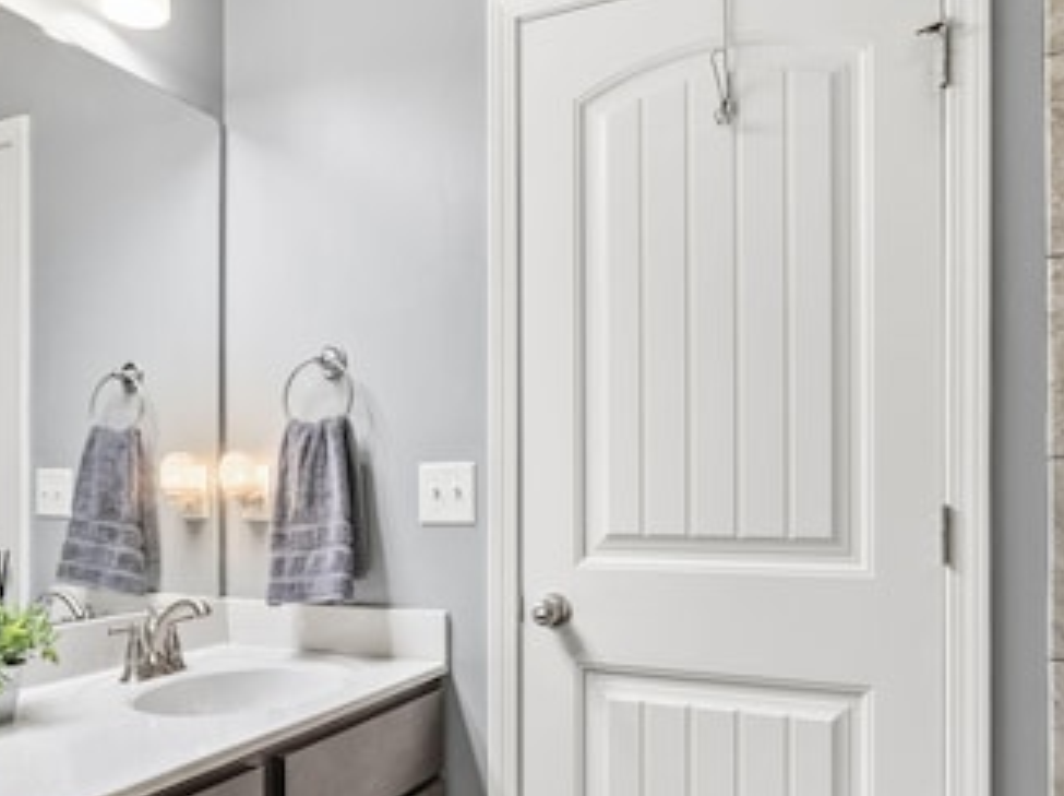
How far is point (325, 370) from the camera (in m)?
2.06
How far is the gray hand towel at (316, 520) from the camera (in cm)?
198.1
